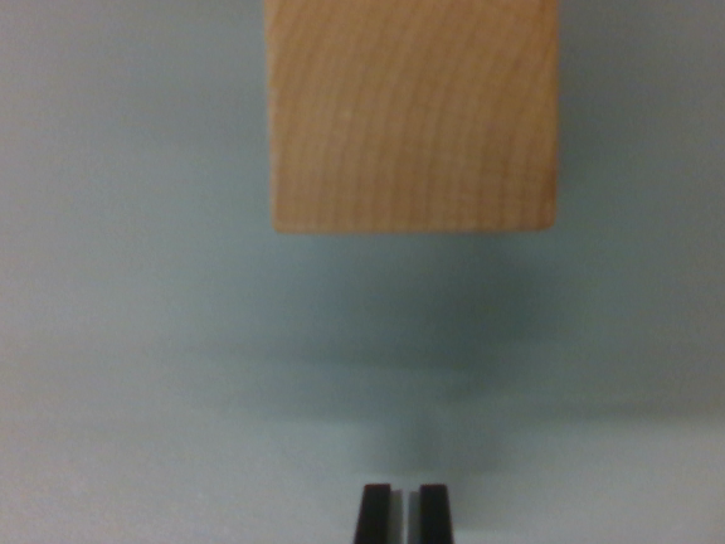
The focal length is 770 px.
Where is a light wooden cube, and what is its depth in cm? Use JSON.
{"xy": [412, 49], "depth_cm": 11.4}
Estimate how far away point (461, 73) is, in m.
0.114
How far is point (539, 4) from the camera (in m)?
0.114
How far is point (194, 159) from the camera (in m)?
0.158
